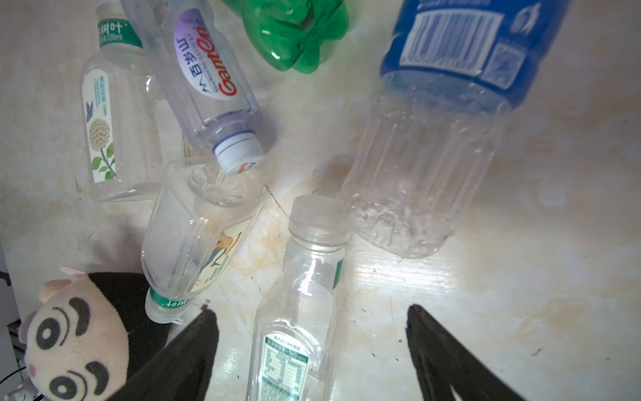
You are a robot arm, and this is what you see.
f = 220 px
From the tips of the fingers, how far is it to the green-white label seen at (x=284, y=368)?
7.1cm
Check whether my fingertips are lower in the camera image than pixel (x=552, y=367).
no
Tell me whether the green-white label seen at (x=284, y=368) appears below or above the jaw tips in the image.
below
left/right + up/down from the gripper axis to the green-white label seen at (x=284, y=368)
1.5cm to the left / 6.7cm down
